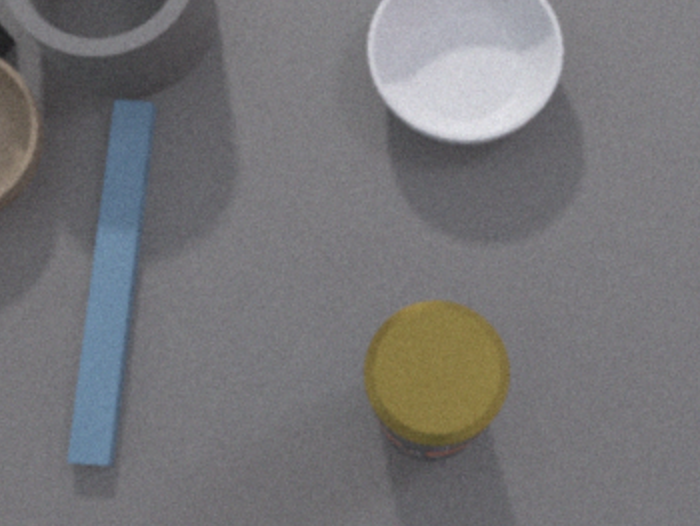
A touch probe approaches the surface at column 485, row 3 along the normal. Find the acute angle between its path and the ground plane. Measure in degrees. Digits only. 57
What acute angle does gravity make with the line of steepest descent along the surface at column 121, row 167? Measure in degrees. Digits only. 90
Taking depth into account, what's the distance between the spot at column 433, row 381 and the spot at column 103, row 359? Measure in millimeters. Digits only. 204
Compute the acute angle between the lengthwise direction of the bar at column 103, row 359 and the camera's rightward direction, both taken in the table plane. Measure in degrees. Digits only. 86
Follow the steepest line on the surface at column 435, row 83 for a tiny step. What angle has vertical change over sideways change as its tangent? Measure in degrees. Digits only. 0
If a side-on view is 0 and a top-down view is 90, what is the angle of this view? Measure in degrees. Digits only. 75
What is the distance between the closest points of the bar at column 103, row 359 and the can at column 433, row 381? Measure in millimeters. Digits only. 126
